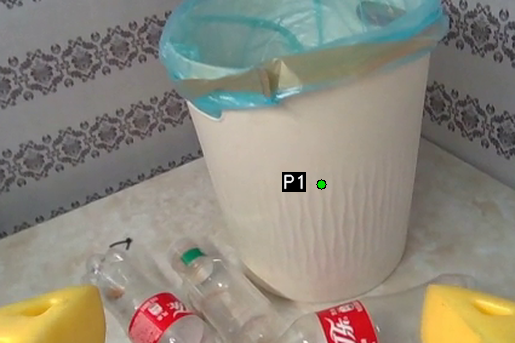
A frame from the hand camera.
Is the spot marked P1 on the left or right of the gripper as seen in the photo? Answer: From the hand's current position, the spot marked P1 is to the right.
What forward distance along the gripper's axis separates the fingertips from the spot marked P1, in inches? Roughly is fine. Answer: The forward offset of the spot marked P1 from the gripper's fingertips along the tool axis is 11 inches.
